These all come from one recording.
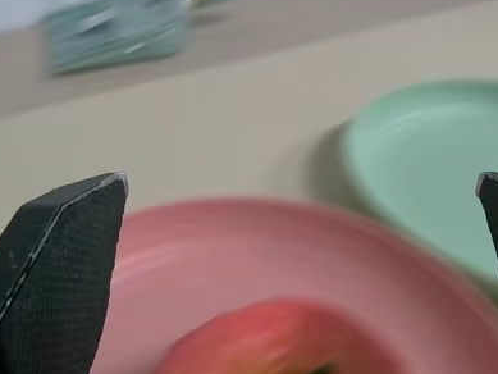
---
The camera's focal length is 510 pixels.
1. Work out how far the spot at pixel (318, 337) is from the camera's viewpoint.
Close to 135mm.
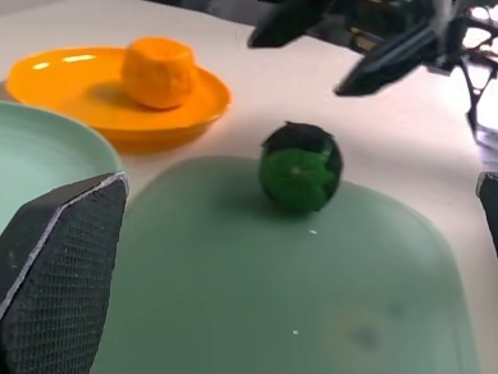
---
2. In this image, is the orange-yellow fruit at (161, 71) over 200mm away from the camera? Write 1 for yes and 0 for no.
1
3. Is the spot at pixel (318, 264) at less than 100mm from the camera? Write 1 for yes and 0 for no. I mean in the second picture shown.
0
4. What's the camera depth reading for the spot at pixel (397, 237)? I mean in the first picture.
It's 205mm away.
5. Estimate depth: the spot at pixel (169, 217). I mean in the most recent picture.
Roughly 318mm.
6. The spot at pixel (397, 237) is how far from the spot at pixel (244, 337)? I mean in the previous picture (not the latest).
Around 98mm.
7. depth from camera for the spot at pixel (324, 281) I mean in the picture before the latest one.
Depth: 214mm.
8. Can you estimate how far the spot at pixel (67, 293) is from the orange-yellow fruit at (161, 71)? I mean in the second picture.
373mm or so.
